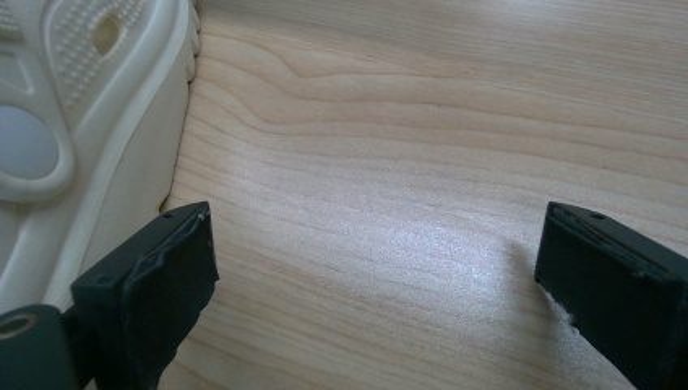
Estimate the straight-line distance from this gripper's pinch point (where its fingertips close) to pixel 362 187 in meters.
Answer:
0.014

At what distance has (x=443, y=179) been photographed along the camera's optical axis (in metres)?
0.120

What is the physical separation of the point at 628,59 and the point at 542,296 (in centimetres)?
9.8

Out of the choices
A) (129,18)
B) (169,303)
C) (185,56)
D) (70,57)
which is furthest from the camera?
(185,56)

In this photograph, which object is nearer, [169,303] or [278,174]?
[169,303]

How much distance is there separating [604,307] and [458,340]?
40mm

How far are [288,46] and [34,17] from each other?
0.284 ft

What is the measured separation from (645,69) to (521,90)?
1.75 inches

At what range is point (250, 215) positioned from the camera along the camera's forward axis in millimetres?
124

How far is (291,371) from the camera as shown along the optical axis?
102mm

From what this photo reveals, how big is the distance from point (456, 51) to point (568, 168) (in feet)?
0.205

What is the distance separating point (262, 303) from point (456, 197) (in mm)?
72

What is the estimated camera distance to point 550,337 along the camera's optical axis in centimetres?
9.7

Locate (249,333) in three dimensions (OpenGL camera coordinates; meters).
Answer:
(-0.029, -0.043, -0.107)

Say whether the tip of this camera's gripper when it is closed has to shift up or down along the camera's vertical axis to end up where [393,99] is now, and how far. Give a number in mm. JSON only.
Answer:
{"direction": "up", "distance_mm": 43}

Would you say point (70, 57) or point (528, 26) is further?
point (528, 26)

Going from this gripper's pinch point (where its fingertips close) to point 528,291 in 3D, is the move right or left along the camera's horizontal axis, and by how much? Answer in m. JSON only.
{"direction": "right", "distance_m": 0.045}

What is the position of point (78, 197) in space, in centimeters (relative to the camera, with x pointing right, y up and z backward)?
(-6.9, -0.1, -9.2)

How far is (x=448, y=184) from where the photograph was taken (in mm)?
119

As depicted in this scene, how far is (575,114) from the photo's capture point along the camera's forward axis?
4.88 inches

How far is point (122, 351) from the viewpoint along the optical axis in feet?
0.185

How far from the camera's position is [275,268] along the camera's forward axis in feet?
0.377

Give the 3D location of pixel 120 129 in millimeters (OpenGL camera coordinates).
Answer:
(-70, 21, -110)

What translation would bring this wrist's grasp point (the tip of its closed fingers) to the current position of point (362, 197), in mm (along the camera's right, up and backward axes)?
(-2, 6, -9)

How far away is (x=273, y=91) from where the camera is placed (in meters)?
0.146

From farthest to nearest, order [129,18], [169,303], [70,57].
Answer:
[129,18] → [70,57] → [169,303]

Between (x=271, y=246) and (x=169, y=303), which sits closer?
(x=169, y=303)
